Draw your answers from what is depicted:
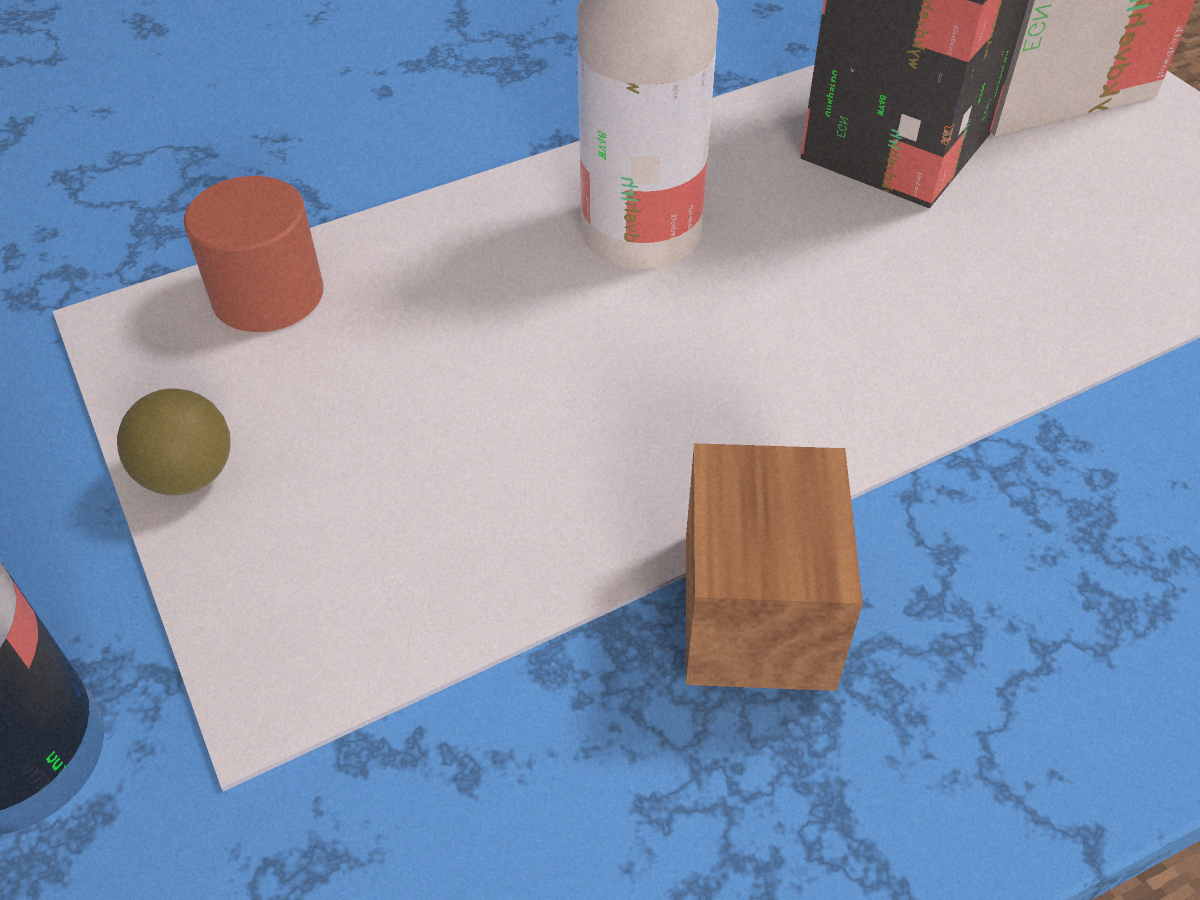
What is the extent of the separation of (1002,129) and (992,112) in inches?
0.70

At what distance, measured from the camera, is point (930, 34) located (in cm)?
50.2

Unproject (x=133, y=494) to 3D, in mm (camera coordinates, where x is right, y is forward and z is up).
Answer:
(-177, 451, -17)

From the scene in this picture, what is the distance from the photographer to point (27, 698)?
0.339 m

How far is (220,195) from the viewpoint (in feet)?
1.618

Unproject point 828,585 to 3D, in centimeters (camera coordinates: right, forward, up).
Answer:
(6.9, 35.9, -4.1)

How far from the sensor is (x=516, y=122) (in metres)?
0.611

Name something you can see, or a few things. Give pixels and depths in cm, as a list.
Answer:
- cylinder (255,253): 47.5 cm
- ball (173,441): 42.2 cm

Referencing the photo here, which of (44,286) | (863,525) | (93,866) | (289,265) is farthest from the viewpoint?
(44,286)

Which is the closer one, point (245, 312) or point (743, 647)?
point (743, 647)

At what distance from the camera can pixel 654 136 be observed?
48.0 centimetres

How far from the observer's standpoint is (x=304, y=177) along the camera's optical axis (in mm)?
582

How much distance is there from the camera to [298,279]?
1.630ft

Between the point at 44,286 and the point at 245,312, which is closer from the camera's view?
the point at 245,312

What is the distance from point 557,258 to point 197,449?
18.9cm

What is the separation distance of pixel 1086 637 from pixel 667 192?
24.1 centimetres

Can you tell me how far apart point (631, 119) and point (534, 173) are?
4.47 inches

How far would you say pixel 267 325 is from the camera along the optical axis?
504mm
